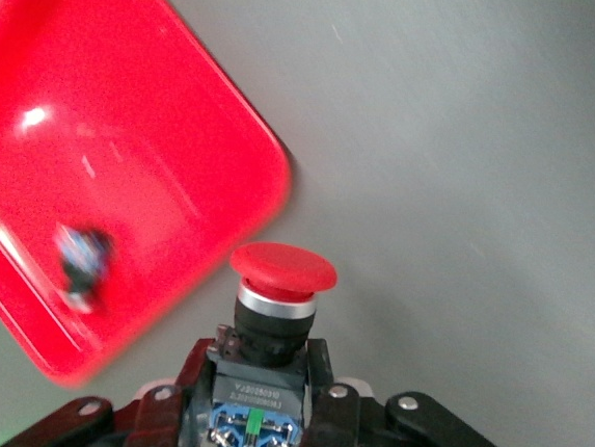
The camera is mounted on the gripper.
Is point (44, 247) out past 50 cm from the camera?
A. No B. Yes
A

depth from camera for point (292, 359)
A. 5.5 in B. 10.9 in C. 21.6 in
A

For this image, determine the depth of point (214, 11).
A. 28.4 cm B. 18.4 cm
A

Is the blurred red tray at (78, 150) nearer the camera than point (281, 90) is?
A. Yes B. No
B

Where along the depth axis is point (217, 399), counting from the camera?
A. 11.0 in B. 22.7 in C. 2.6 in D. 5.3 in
D

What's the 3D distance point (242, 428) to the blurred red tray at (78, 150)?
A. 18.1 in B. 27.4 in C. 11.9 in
C

